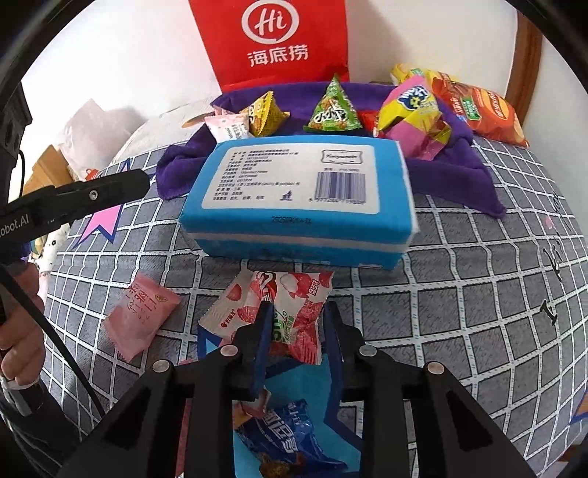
Point (329, 120) is farther from the camera than point (284, 193) by 102 millimeters.
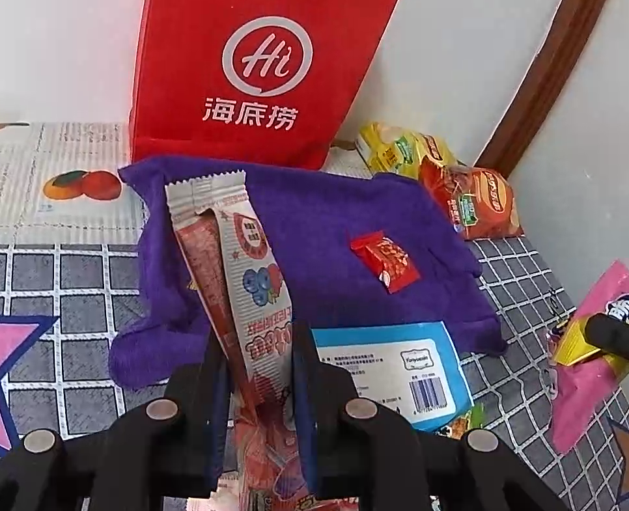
Point (227, 150) is farther from the camera than point (389, 348) by 116 millimeters.
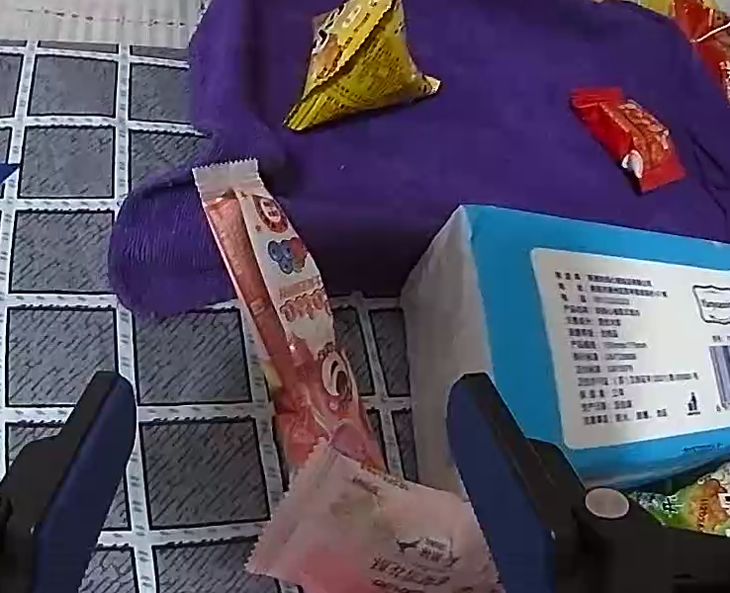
Point (429, 211) is farther from the camera than point (170, 228) by 74 millimeters.
